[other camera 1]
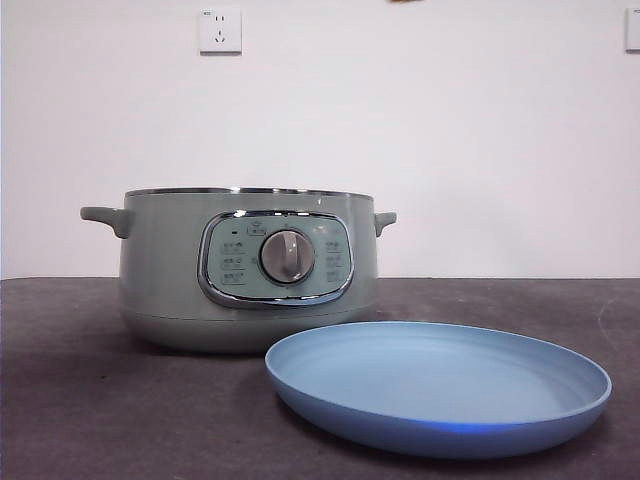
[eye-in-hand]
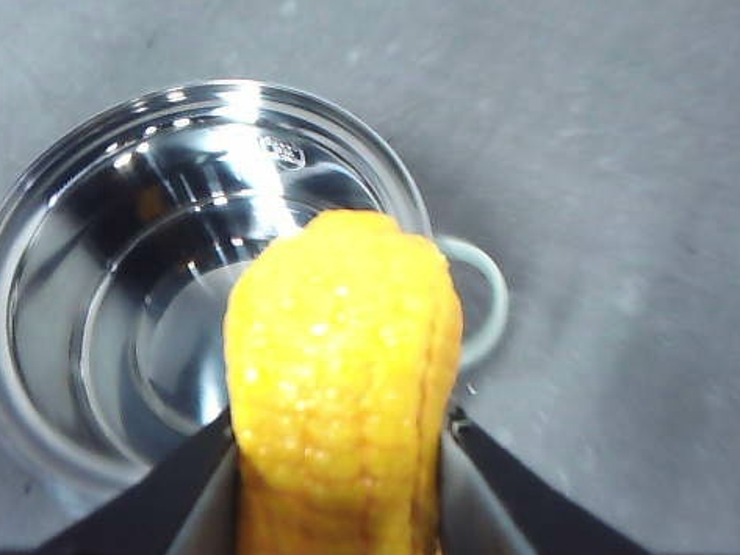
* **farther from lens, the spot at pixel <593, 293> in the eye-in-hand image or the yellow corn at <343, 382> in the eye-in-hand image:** the spot at pixel <593, 293> in the eye-in-hand image
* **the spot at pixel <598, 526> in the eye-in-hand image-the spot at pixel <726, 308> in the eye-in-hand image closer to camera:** the spot at pixel <598, 526> in the eye-in-hand image
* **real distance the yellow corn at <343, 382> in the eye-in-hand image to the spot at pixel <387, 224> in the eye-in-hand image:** 3.4cm
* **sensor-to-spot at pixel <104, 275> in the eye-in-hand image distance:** 42.5cm
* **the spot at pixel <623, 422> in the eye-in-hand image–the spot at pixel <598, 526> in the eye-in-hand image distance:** 37.2cm
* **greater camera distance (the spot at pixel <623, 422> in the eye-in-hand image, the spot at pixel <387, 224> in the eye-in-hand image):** the spot at pixel <623, 422> in the eye-in-hand image
